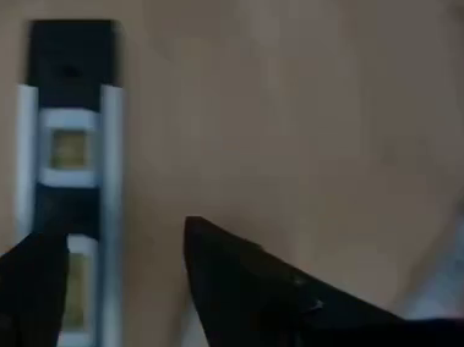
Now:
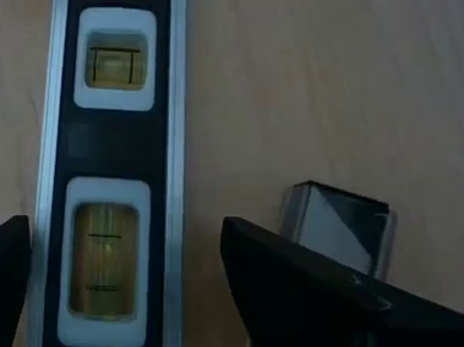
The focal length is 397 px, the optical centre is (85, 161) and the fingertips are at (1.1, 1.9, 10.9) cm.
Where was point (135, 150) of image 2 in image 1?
[86, 217]
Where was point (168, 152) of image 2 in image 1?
[108, 219]
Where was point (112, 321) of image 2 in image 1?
[73, 333]
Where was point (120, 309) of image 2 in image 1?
[79, 324]
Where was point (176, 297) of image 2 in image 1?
[112, 316]
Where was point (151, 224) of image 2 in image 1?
[97, 266]
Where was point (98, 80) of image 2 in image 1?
[58, 163]
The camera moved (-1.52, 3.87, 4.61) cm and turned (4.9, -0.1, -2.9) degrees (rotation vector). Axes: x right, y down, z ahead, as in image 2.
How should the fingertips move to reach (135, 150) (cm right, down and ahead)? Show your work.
Same point in image 1: (86, 217)
Lens distortion: small
With the camera's turn undone = (86, 217) rotated by (-4.9, 0.1, 2.9) degrees = (83, 252)
Disparity in y = 252 − 150 = 102 px
Pixels from centre = 252 − 161 = 91 px
Depth = (focal length × move down − pixels from centre × move ahead) ÷ disparity = (397 × 3.87 − 91 × 4.61) ÷ 102 = (1536.39 − 419.51) ÷ 102 = 1116.88 ÷ 102 = 10.9 cm
Right of the camera = (x − centre x) × depth ÷ focal length = (135 − 85) × 10.9 ÷ 397 = 1.4 cm
Down from the camera = (y − centre y) × depth ÷ focal length = (150 − 161) × 10.9 ÷ 397 = -0.3 cm
From the fingertips = (right, down, depth) − fingertips = (1.4, -0.3, 10.9) − (1.1, 1.9, 10.9) = (0.3, -2.2, 0.0) cm
Would the fingertips close on that exact spot? no
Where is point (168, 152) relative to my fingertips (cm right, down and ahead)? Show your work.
Same point in image 1: (108, 219)
Lens distortion: small
With the camera's turn undone = (108, 219) rotated by (-4.9, 0.1, 2.9) degrees = (105, 255)
Disparity in y = 255 − 152 = 103 px
Pixels from centre = 255 − 161 = 94 px
Depth = (focal length × move down − pixels from centre × move ahead) ÷ disparity = (397 × 3.87 − 94 × 4.61) ÷ 103 = (1536.39 − 433.34) ÷ 103 = 1103.05 ÷ 103 = 10.7 cm
Right of the camera = (x − centre x) × depth ÷ focal length = (168 − 85) × 10.7 ÷ 397 = 2.2 cm
Down from the camera = (y − centre y) × depth ÷ focal length = (152 − 161) × 10.7 ÷ 397 = -0.2 cm
From the fingertips = (right, down, depth) − fingertips = (2.2, -0.2, 10.7) − (1.1, 1.9, 10.9) = (1.1, -2.1, -0.2) cm
Would the fingertips close on that exact spot? no
